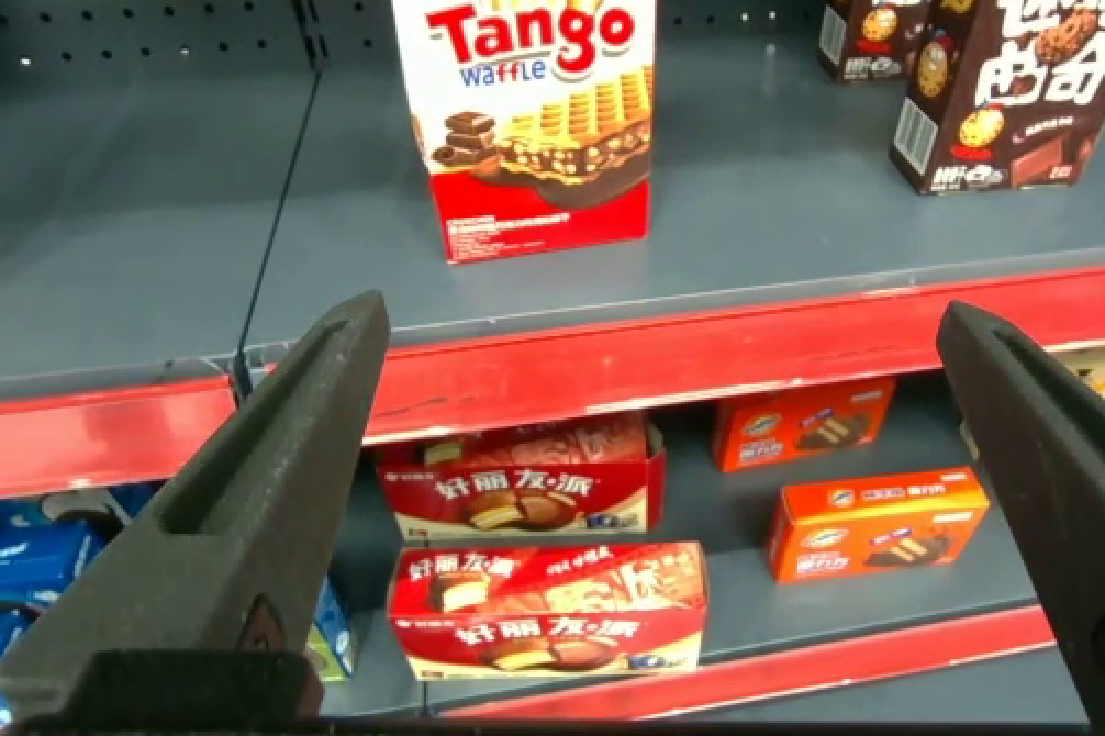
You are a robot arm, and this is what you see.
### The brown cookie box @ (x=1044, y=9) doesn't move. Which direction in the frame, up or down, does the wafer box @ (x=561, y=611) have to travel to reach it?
up

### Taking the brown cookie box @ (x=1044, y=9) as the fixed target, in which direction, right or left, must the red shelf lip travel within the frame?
right

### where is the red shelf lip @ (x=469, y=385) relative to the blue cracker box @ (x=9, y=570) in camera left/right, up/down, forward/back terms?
right: 36.4 centimeters, then up: 14.3 centimeters, then back: 20.1 centimeters

